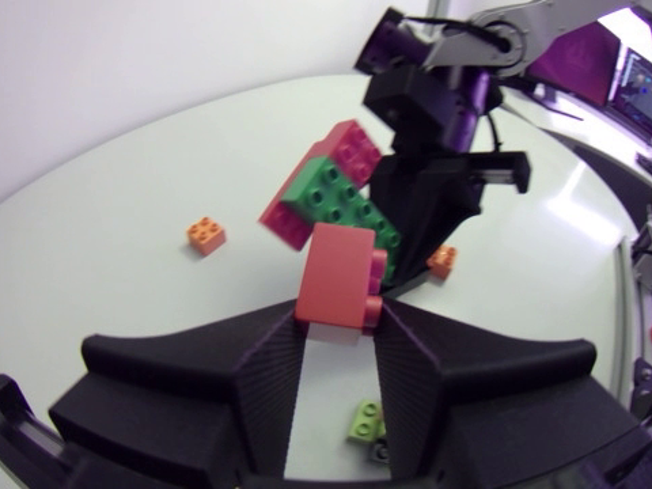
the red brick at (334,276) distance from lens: 9.8 cm
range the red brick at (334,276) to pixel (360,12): 105.7 cm
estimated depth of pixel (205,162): 43.9 cm
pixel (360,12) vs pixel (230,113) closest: Pixel (230,113)
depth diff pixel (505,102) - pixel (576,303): 61.4 cm
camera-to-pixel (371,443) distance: 18.2 cm
